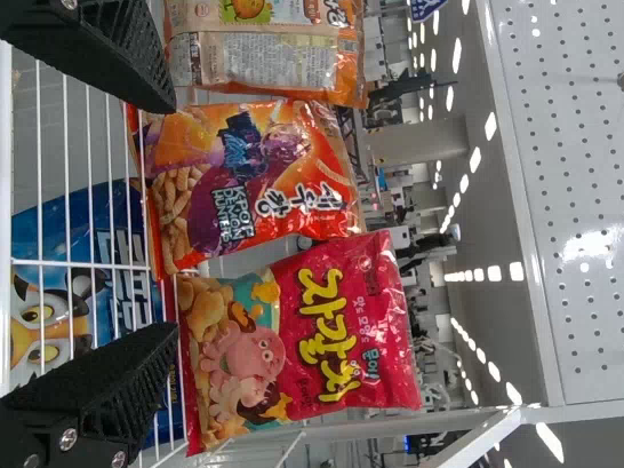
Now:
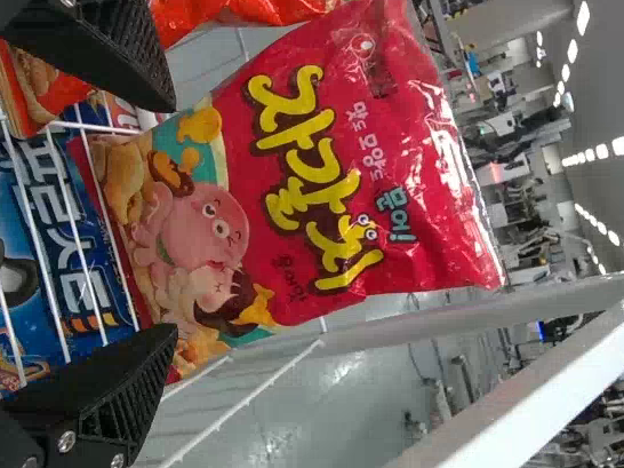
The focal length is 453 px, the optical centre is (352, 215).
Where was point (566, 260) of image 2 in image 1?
[438, 372]
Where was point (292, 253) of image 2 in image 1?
[308, 377]
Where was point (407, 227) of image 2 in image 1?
[376, 370]
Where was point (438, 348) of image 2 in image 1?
[309, 453]
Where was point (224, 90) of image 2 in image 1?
[282, 273]
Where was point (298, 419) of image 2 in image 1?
out of view
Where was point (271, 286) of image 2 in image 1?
[291, 395]
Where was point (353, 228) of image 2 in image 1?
[348, 367]
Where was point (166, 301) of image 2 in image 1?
[217, 396]
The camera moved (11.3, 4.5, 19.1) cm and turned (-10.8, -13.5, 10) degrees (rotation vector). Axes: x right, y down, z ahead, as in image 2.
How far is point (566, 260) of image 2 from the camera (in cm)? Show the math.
Match in image 1: (438, 372)
Lens distortion: small
Corrected for the turn = (438, 372) rotated by (10.8, 13.5, -10) degrees = (569, 263)
Parallax in x = 569 − 566 = 3 px, too small to triangulate
Estimated depth ≈ 610.9 cm
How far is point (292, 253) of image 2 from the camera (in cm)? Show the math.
Match in image 1: (308, 377)
Lens distortion: small
Corrected for the turn = (308, 377) rotated by (10.8, 13.5, -10) degrees = (435, 283)
Parallax in x = 435 − 292 = 143 px
Pixels from centre = 435 − 352 = 83 px
Depth = (focal length × move right − pixels from centre × move ahead) ÷ parallax = (453 × 11.3 − 83 × 19.1) ÷ 143 = (5118.9 − 1585.3) ÷ 143 = 3533.6 ÷ 143 = 24.7 cm
